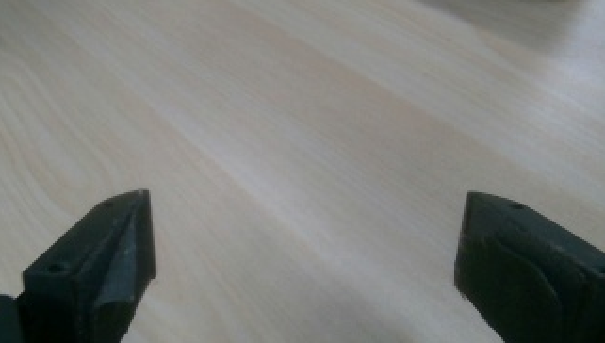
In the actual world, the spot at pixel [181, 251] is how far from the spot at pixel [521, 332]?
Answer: about 11 centimetres
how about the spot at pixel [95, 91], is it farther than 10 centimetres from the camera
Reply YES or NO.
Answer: YES
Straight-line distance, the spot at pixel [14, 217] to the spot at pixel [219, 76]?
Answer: about 11 centimetres
